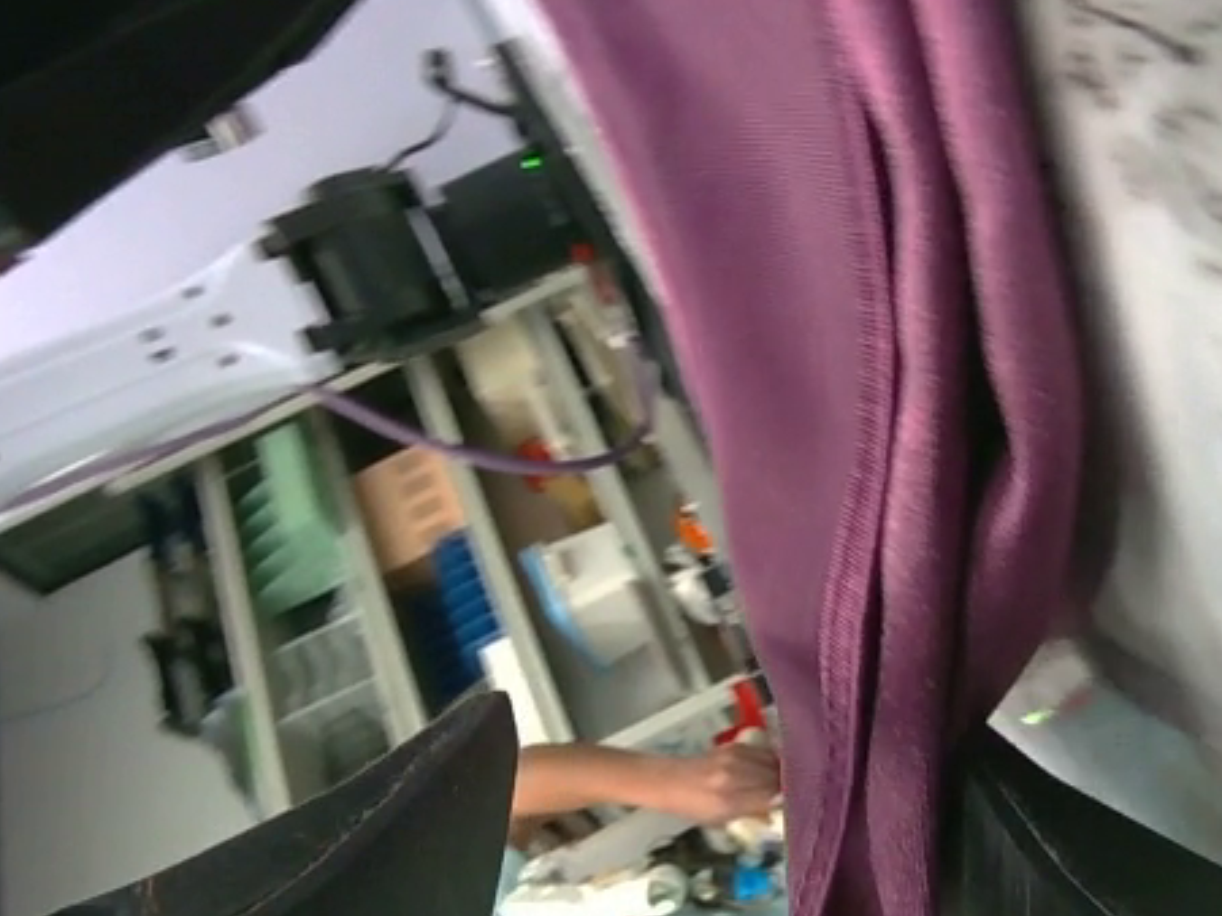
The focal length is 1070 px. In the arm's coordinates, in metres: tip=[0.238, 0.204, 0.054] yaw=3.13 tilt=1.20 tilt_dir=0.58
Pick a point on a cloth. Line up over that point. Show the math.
Cloth: pixel (887, 521)
Going straight down, the gripper lands at: (810, 666)
Gap right in the image ~ -0.008 m, ignoring height (the point only appears right of the landing spot because of the viewpoint)
Gap up in the image ~ 0.052 m
Image right, in the arm's axes = (cos(yaw), sin(yaw)) = (cos(3.13), sin(3.13)) = (-1.000, 0.012)
Image up, in the arm's axes = (-sin(yaw), cos(yaw)) = (-0.012, -1.000)
Move = gap right * image right + gap up * image up = -0.008 * (-1.000, 0.012) + 0.052 * (-0.012, -1.000) = (0.007, -0.052) m
Target = tip + move = (0.238, 0.204) + (0.007, -0.052) = (0.245, 0.152) m
Length of the move = sqrt(0.007**2 + (-0.052)**2) = 0.052 m
Lined up already (within 0.02 m)? 0.052 >= 0.02, so no
